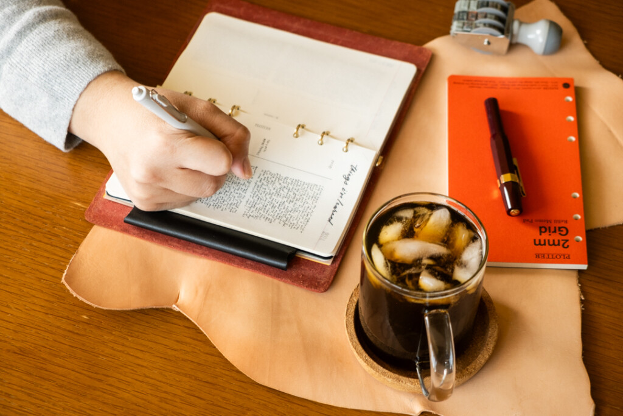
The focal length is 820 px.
Edge to edge, how wide is the burgundy fountain pen at x=503, y=160?
=> 14 mm
What is the depth value of the silver pen in hand at x=167, y=111?
=> 551 mm
Ignore everything else; how wide is the open notebook?
=> 202 mm
depth check: the glass mug vs the burgundy fountain pen at x=503, y=160, which is farther
=> the burgundy fountain pen
Compute the real length of the glass mug.
=> 125 mm
teleop here, will the cork coaster fit between the pads at 70 mm open? Answer yes or no.
=> no
